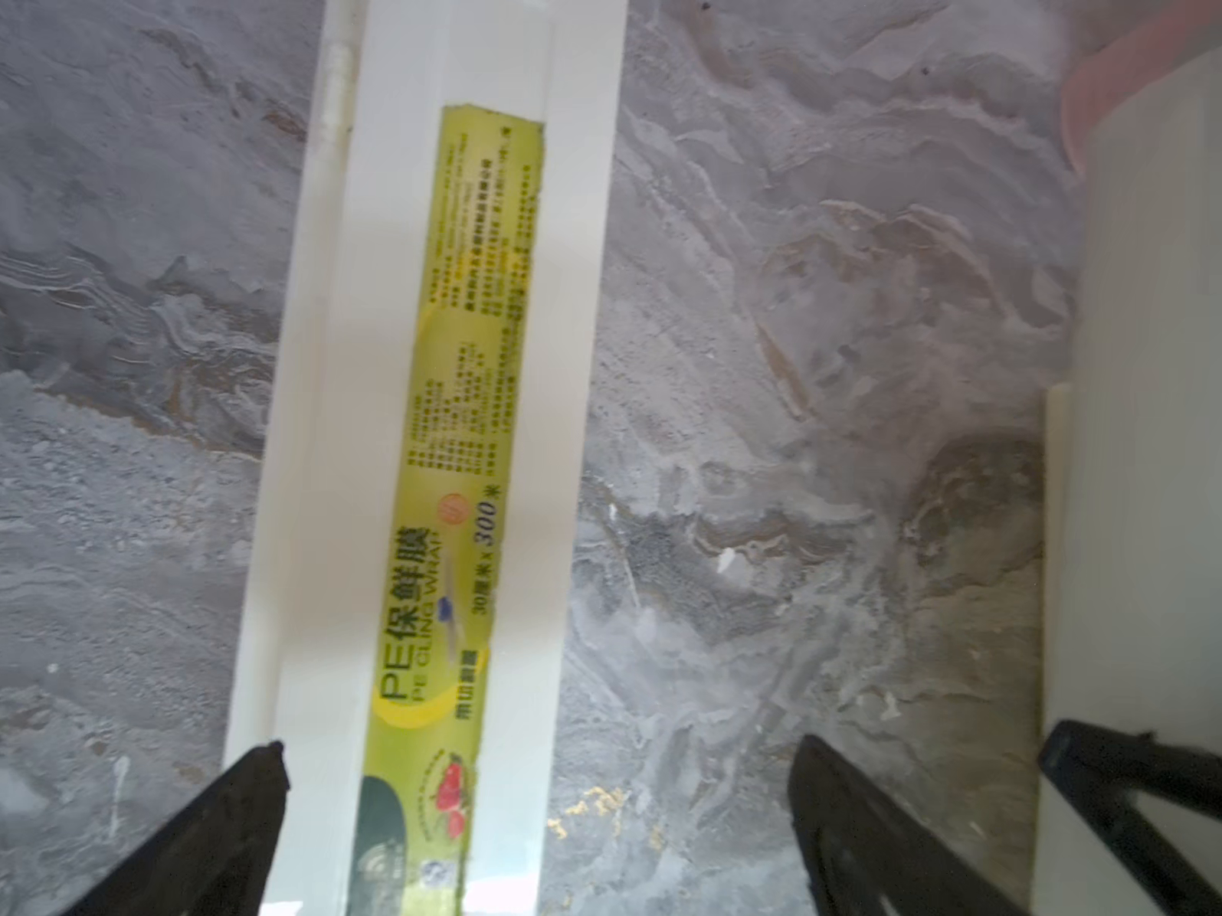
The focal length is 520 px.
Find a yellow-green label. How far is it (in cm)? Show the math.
Location: (417, 796)
Edges: (394, 509), (503, 522)
Size in the image = √((503 − 394)² + (522 − 509)²) = 110 px
Physical size ≈ 2.9 cm
Distance = focal length × physical size ÷ size in the image = 520 × 2.9 ÷ 110 = 13.7 cm
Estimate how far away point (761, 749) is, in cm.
25.0
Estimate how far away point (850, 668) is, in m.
0.262
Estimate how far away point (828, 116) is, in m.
0.273
